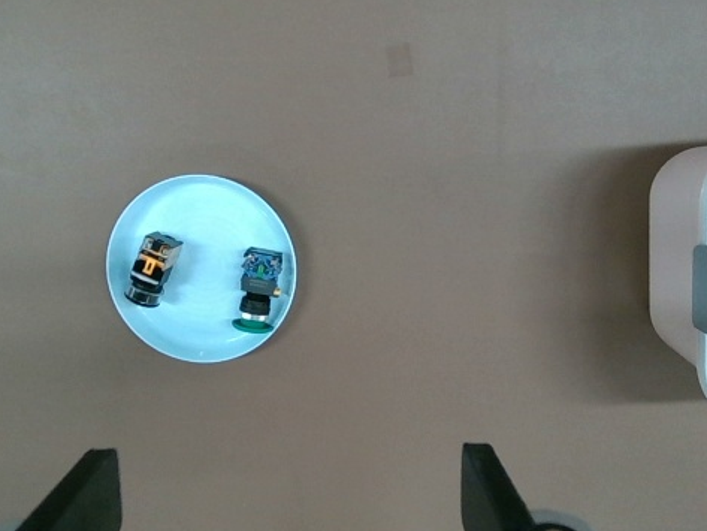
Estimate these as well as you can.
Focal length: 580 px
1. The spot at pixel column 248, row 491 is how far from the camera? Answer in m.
Maybe 0.618 metres.
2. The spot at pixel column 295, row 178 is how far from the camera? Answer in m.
Maybe 0.555 metres.
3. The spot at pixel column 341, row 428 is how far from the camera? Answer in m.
Maybe 0.604 metres.
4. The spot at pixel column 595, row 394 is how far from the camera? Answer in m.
Maybe 0.599 metres.
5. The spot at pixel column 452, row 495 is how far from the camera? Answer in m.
Maybe 0.620 metres.
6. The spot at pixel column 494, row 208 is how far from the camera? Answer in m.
Maybe 0.561 metres.
